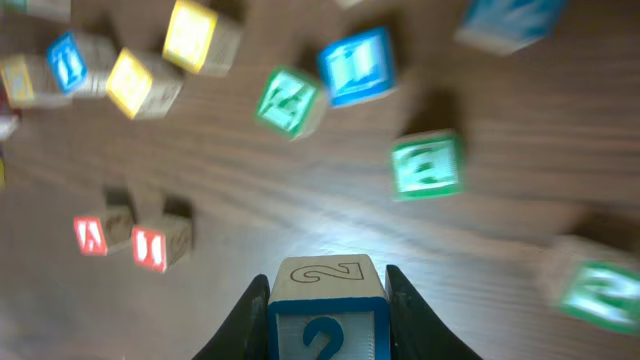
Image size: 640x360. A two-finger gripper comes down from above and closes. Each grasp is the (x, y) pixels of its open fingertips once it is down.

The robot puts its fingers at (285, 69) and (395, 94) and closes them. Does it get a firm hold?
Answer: No

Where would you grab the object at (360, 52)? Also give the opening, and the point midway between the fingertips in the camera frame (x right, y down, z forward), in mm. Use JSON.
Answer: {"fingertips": [[359, 26], [379, 115]], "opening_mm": 51, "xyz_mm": [30, -60, 183]}

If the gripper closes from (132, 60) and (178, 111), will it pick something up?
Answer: Yes

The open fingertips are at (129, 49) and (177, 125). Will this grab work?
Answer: Yes

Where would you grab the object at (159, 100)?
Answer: [[134, 46], [186, 109]]

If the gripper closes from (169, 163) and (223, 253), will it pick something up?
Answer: No

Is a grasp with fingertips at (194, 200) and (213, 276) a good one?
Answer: No

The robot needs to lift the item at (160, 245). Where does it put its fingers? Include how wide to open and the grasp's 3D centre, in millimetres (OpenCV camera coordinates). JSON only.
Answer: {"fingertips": [[151, 204], [188, 271]], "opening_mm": 62, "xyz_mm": [-118, 48, 260]}

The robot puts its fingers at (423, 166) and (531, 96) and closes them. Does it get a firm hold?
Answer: No

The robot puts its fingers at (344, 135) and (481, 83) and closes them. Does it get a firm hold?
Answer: No

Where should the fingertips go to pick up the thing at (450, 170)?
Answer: [[378, 166], [476, 154]]

